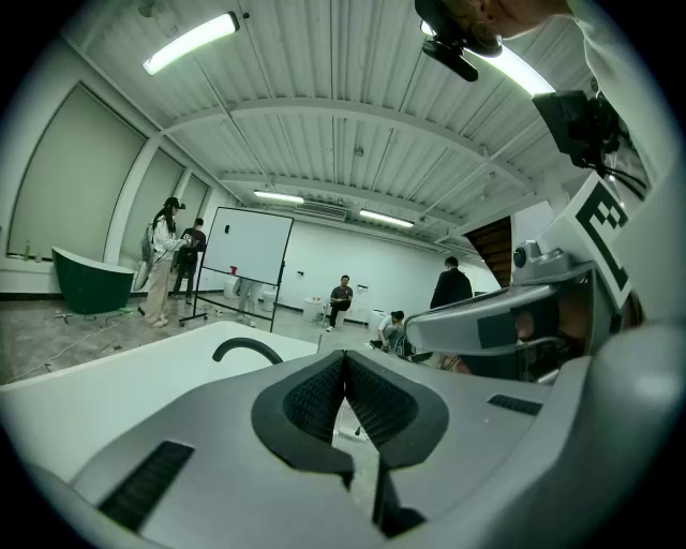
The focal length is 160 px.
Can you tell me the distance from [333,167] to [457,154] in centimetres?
251.5

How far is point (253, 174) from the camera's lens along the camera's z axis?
11.892 ft

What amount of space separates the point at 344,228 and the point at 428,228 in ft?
9.03

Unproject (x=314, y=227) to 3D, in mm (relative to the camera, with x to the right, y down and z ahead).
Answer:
(-1039, -1483, 5348)

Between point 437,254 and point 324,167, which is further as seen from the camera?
point 437,254

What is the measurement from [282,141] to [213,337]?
3497mm

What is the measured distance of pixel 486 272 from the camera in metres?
5.36

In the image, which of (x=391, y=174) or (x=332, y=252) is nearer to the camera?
(x=391, y=174)

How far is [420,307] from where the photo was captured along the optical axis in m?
5.43

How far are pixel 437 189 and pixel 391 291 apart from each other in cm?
341.1

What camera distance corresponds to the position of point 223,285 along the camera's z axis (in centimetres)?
421.3

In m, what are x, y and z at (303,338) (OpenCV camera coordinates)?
(-0.908, 1.477, 3.352)

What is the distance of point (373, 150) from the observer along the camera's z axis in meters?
2.62

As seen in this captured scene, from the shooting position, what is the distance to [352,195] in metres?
3.85

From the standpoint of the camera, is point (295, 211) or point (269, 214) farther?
point (295, 211)

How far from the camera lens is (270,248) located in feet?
7.82

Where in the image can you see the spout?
(245, 343)

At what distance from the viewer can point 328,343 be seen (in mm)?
3633
